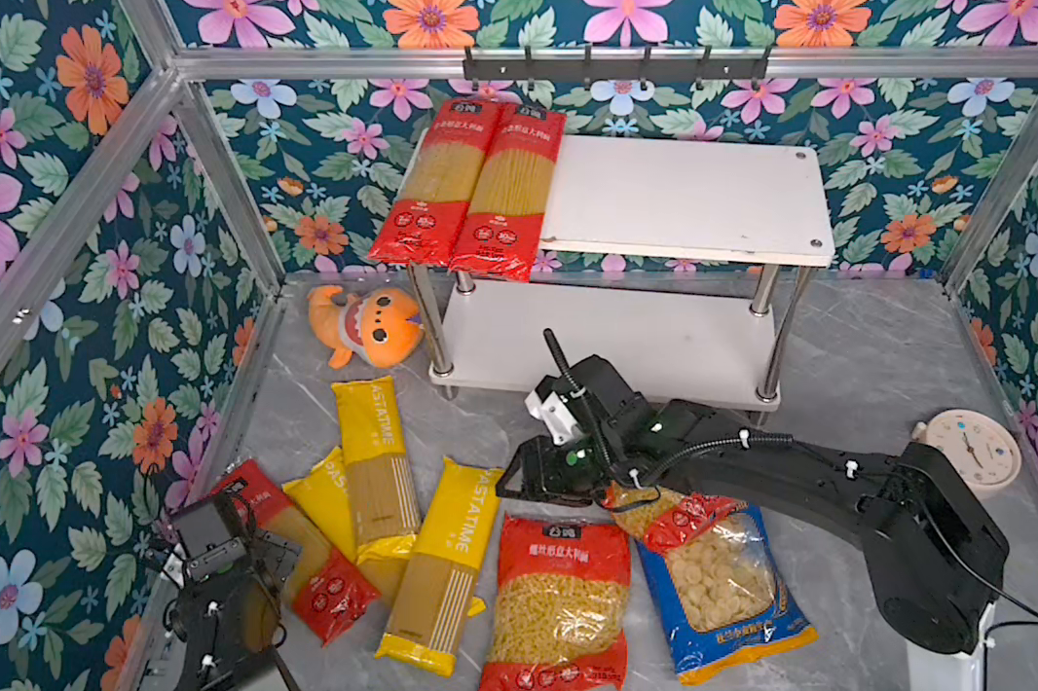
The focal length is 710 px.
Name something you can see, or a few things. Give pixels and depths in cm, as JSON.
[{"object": "orange plush toy", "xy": [384, 326], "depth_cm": 105.2}, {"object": "black hook rail", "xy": [527, 68], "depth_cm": 93.9}]
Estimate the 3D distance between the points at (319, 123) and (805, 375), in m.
0.816
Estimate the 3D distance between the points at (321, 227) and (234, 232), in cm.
13.6
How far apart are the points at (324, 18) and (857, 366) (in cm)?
91.0
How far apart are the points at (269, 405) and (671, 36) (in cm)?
78.9
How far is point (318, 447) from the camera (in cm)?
103.3
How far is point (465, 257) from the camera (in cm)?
74.0
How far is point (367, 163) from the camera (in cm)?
109.5
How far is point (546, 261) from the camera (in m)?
1.247
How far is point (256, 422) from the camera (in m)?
1.067
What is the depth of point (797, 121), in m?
1.039
